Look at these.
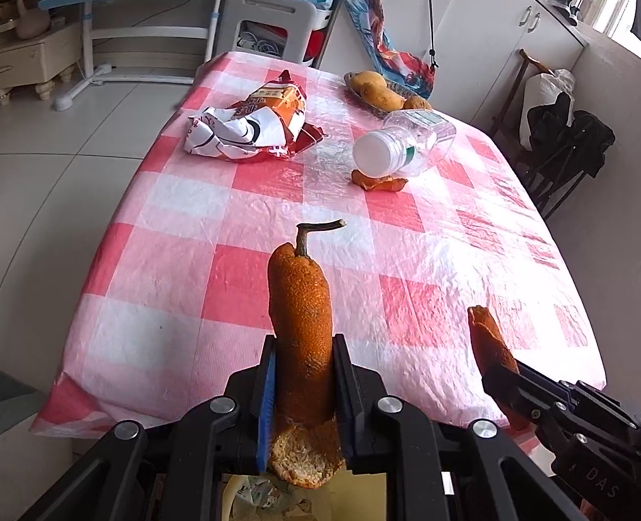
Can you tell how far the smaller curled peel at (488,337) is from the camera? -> around 15.4cm
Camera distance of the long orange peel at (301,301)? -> around 11.4cm
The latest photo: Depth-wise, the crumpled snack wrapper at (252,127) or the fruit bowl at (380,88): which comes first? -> the crumpled snack wrapper
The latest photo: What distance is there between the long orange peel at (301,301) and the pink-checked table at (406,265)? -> around 14.2cm
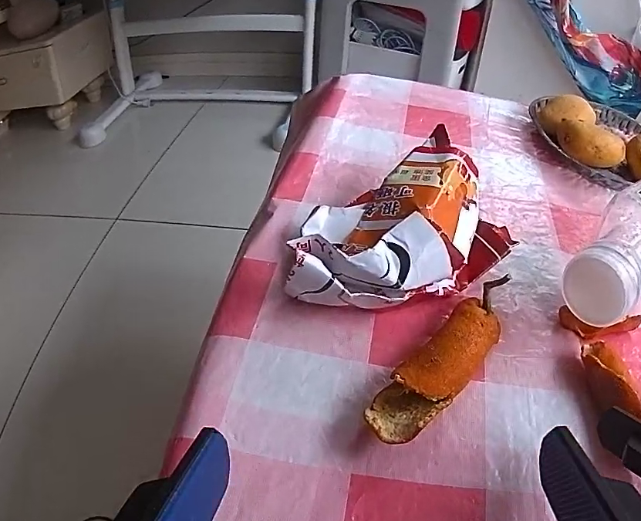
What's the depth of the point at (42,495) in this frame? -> around 53.7cm
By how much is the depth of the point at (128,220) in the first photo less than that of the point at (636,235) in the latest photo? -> 3.2cm
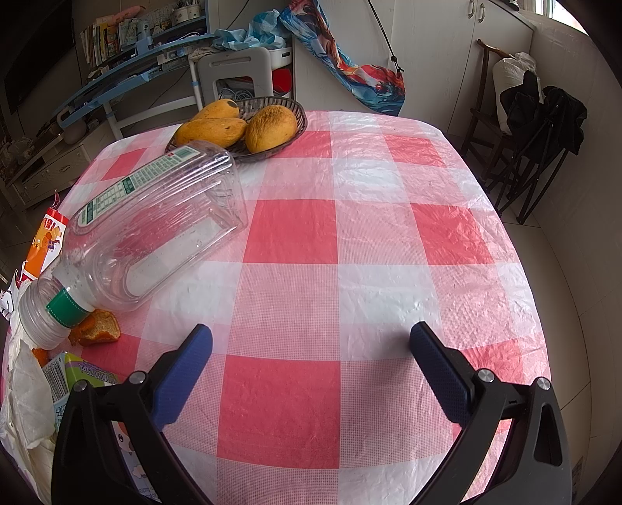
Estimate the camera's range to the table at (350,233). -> around 14.7cm
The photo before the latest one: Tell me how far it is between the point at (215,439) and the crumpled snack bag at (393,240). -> around 13.5cm
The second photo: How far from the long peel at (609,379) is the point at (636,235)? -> around 7.9cm
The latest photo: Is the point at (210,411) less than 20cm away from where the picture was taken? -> yes
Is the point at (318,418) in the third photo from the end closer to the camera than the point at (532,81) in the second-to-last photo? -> yes
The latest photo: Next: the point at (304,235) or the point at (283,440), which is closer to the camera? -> the point at (283,440)
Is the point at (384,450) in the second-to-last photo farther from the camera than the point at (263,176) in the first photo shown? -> no
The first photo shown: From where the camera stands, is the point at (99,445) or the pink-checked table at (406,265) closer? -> the point at (99,445)
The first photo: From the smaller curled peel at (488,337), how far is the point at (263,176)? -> around 19.8cm
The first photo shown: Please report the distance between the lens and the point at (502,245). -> around 30.4cm
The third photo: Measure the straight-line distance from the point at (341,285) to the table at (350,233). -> around 3.7cm
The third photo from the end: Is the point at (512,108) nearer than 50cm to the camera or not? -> no
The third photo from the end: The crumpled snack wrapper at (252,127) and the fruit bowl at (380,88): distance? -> around 23.9cm
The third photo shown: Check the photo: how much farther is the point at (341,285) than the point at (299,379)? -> around 2.7cm
